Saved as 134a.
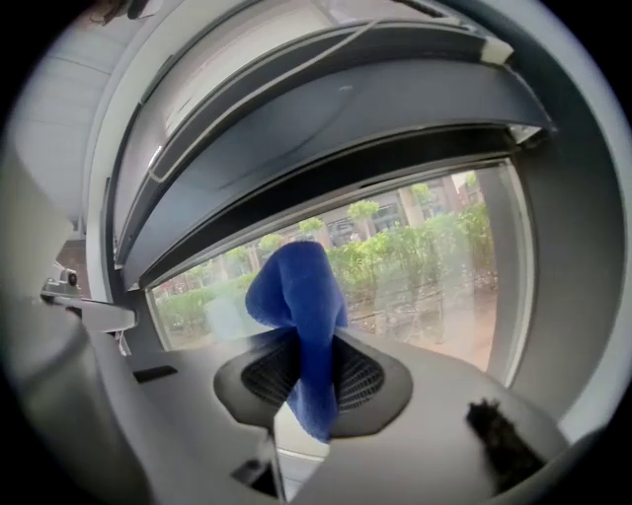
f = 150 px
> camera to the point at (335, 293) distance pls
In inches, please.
4
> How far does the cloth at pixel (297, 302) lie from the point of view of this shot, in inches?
4
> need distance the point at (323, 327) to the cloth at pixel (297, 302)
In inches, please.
1
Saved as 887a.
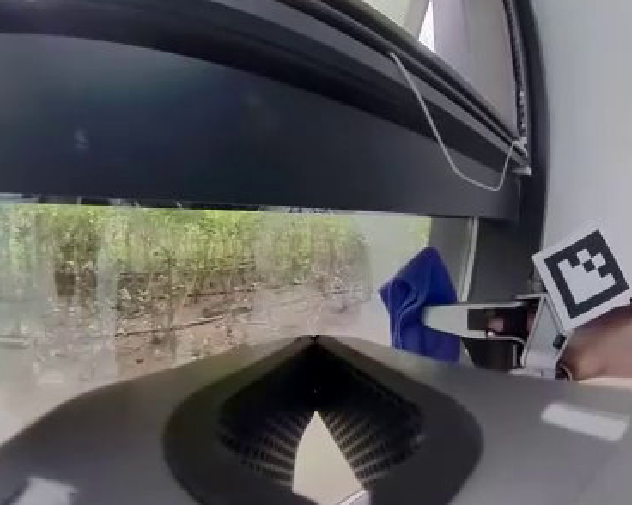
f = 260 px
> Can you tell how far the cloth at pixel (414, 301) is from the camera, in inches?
10
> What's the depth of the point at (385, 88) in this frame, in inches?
5
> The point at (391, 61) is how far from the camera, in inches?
5
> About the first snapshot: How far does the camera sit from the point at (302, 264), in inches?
4
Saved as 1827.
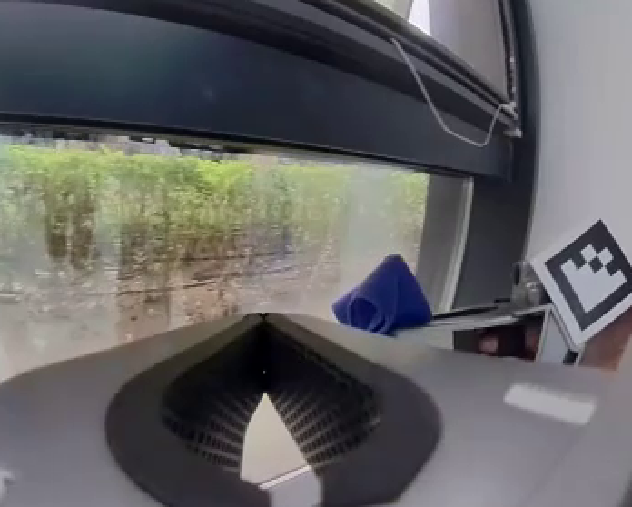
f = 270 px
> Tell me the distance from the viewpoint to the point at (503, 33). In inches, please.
14
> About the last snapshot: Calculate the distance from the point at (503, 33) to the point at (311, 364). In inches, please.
24
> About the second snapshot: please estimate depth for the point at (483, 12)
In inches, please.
13
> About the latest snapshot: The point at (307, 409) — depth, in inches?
4
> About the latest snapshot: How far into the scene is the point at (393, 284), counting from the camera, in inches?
9
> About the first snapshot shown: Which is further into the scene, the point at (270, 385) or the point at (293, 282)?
point at (293, 282)
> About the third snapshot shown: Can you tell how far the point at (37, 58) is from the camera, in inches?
3
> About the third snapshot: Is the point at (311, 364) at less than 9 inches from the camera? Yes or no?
Yes.
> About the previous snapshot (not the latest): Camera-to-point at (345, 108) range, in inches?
5
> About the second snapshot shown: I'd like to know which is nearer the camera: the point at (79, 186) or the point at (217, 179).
point at (79, 186)
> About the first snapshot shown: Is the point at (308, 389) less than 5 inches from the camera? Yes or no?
Yes.
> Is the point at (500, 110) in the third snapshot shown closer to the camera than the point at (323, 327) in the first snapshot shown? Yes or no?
No.
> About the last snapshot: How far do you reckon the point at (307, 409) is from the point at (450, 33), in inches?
28
